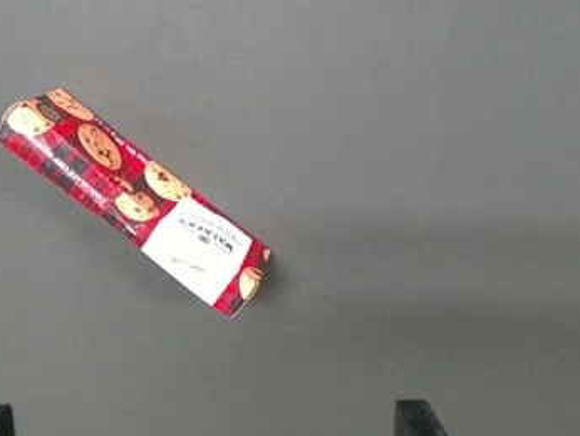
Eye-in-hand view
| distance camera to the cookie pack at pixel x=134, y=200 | 51 centimetres |
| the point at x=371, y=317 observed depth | 61 centimetres |
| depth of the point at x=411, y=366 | 62 centimetres |
